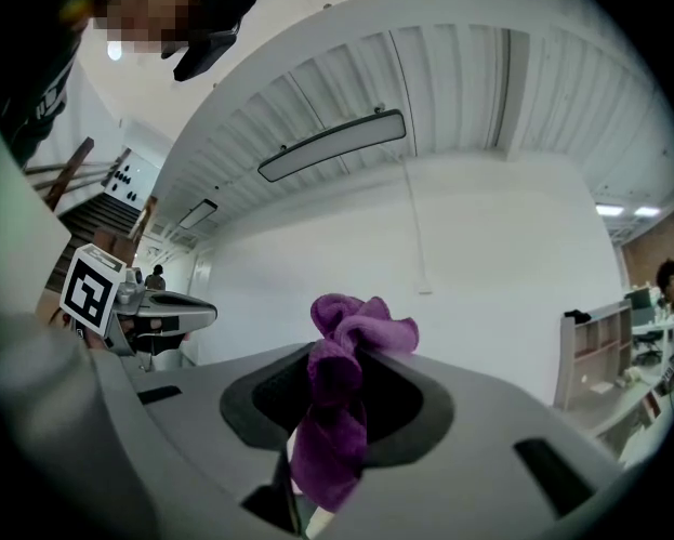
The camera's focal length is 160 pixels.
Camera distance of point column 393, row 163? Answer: 4.9 ft
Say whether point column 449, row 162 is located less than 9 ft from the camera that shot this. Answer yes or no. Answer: yes
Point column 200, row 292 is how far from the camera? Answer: 9.0 ft
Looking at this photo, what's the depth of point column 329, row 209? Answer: 5.6 ft
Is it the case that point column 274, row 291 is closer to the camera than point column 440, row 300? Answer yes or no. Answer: no
